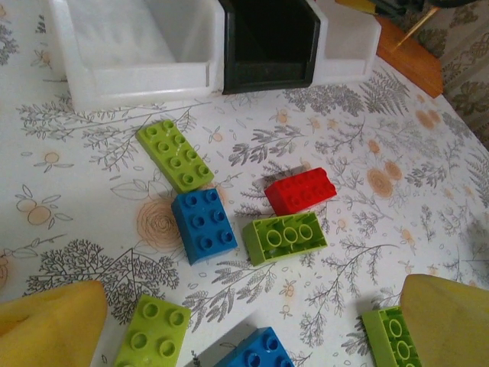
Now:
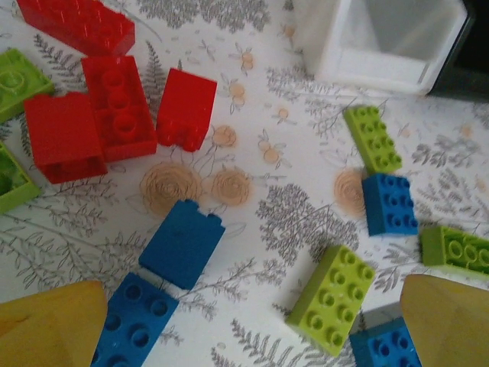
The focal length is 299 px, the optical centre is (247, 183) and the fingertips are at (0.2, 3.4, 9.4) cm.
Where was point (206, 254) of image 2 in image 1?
out of view
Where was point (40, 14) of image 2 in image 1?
out of view
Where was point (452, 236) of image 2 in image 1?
[267, 227]
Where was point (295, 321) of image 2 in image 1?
out of view
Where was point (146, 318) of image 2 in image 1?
out of view
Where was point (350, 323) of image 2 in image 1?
out of view
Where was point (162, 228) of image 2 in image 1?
out of view
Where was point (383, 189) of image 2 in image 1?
[186, 212]
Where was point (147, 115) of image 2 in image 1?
out of view
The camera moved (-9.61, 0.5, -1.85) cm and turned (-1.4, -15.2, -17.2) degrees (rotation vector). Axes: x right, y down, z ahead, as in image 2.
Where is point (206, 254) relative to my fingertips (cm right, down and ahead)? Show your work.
In image 1: out of view, so can't triangulate
Depth ≈ 16.1 cm
Right of the camera = (x - centre x) · depth / focal length = (206 - 247) · 16.1 / 299 = -2.2 cm
Down from the camera = (y - centre y) · depth / focal length = (254 - 183) · 16.1 / 299 = 3.8 cm
Offset = (right, down, depth) - fingertips = (-2.2, 3.8, 16.1) - (0.2, 3.4, 9.4) = (-2.4, 0.4, 6.7) cm
Between the fingers? no
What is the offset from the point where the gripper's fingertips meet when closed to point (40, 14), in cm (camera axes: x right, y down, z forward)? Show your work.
In image 1: out of view, so can't triangulate
Depth ≈ 18.8 cm
Right of the camera ≈ -13.1 cm
Down from the camera ≈ -10.8 cm
Offset = (right, down, depth) - fingertips = (-13.1, -10.8, 18.8) - (0.2, 3.4, 9.4) = (-13.3, -14.2, 9.4) cm
Between the fingers? no
